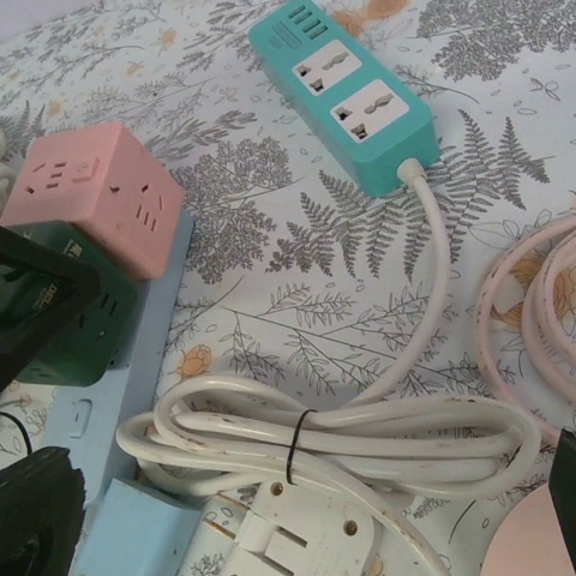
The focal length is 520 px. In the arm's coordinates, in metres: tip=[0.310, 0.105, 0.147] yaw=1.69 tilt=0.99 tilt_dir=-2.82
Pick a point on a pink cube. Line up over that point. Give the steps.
Pink cube: pixel (94, 180)
Spot straight below the gripper: (417, 527)
Offset right in the image ≈ -0.129 m
Offset up in the image ≈ 0.145 m
Image right, in the arm's axes = (cos(yaw), sin(yaw)) = (cos(1.69), sin(1.69)) = (-0.119, 0.993)
Image up, in the arm's axes = (-sin(yaw), cos(yaw)) = (-0.993, -0.119)
Move = offset right · image right + offset up · image up = -0.129 · (-0.119, 0.993) + 0.145 · (-0.993, -0.119) = (-0.129, -0.145) m
Target = tip + move = (0.310, 0.105) + (-0.129, -0.145) = (0.181, -0.040) m
Length of the move = √((-0.129)² + (-0.145)²) = 0.194 m
Lined up before the move (within 0.02 m)? 0.194 ≥ 0.02, so no
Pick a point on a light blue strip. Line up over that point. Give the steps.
Light blue strip: pixel (137, 348)
Spot straight below the gripper: (417, 527)
Offset right in the image ≈ -0.143 m
Offset up in the image ≈ 0.091 m
Image right, in the arm's axes = (cos(yaw), sin(yaw)) = (cos(1.69), sin(1.69)) = (-0.119, 0.993)
Image up, in the arm's axes = (-sin(yaw), cos(yaw)) = (-0.993, -0.119)
Move = offset right · image right + offset up · image up = -0.143 · (-0.119, 0.993) + 0.091 · (-0.993, -0.119) = (-0.073, -0.153) m
Target = tip + move = (0.310, 0.105) + (-0.073, -0.153) = (0.237, -0.048) m
Length of the move = √((-0.073)² + (-0.153)²) = 0.170 m
Lined up before the move (within 0.02 m)? 0.170 ≥ 0.02, so no
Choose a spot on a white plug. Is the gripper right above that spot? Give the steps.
White plug: pixel (298, 528)
Spot straight below the gripper: (417, 527)
Offset right in the image ≈ -0.051 m
Offset up in the image ≈ 0.002 m
Image right, in the arm's axes = (cos(yaw), sin(yaw)) = (cos(1.69), sin(1.69)) = (-0.119, 0.993)
Image up, in the arm's axes = (-sin(yaw), cos(yaw)) = (-0.993, -0.119)
Move = offset right · image right + offset up · image up = -0.051 · (-0.119, 0.993) + 0.002 · (-0.993, -0.119) = (0.004, -0.051) m
Target = tip + move = (0.310, 0.105) + (0.004, -0.051) = (0.314, 0.054) m
Length of the move = √(0.004² + (-0.051)²) = 0.051 m
Lined up (within 0.02 m)? 0.051 ≥ 0.02, so no
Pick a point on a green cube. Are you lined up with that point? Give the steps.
Green cube: pixel (64, 318)
Spot straight below the gripper: (417, 527)
Offset right in the image ≈ -0.126 m
Offset up in the image ≈ 0.075 m
Image right, in the arm's axes = (cos(yaw), sin(yaw)) = (cos(1.69), sin(1.69)) = (-0.119, 0.993)
Image up, in the arm's axes = (-sin(yaw), cos(yaw)) = (-0.993, -0.119)
Move = offset right · image right + offset up · image up = -0.126 · (-0.119, 0.993) + 0.075 · (-0.993, -0.119) = (-0.059, -0.134) m
Target = tip + move = (0.310, 0.105) + (-0.059, -0.134) = (0.251, -0.029) m
Length of the move = √((-0.059)² + (-0.134)²) = 0.146 m
Lined up (within 0.02 m)? 0.146 ≥ 0.02, so no
